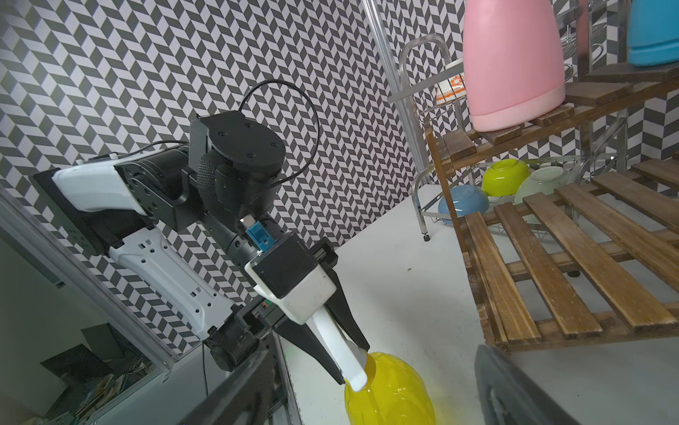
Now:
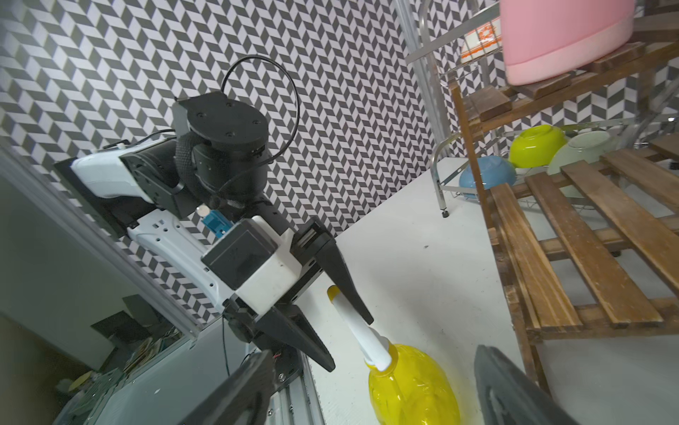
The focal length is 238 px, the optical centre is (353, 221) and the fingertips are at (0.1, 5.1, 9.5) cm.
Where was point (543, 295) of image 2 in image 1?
[509, 312]
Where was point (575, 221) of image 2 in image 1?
[535, 246]
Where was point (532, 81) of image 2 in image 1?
[491, 129]
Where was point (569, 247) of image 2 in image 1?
[530, 269]
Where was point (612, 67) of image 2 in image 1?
[551, 123]
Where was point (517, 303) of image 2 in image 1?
[487, 319]
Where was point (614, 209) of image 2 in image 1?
[565, 236]
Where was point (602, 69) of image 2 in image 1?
[544, 124]
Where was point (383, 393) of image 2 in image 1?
[359, 405]
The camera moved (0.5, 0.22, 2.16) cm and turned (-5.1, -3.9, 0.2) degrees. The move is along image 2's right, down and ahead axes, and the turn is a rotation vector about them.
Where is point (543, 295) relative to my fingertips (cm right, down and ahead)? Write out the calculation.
Match in image 1: (509, 312)
Lens distortion: small
Without the rotation = (509, 312) rotated by (5.1, 3.9, -0.2) degrees = (528, 292)
Disparity in x = 528 - 543 = -15 px
Pixels from centre = 528 - 353 = 175 px
Depth = (focal length * move right - pixels from centre * move ahead) / disparity = (238 * 0.5 - 175 * 2.16) / (-15) = (119 - 378) / (-15) = -259 / (-15) = 17.3 cm
Right of the camera: about 13.7 cm
Down from the camera: about 5.0 cm
From the fingertips = (right, down, depth) - fingertips = (13.7, 5.0, 17.3) - (0.1, 5.1, 9.5) = (13.6, -0.1, 7.8) cm
Is that point where the fingertips would close? no
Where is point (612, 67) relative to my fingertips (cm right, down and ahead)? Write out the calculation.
Match in image 1: (551, 123)
Lens distortion: small, but non-square pixels can throw off triangulation
Depth: about 16.4 cm
Right of the camera: about 17.8 cm
Down from the camera: about -10.1 cm
From the fingertips = (right, down, depth) - fingertips = (17.8, -10.1, 16.4) - (0.1, 5.1, 9.5) = (17.7, -15.2, 6.9) cm
Is that point where the fingertips would close? no
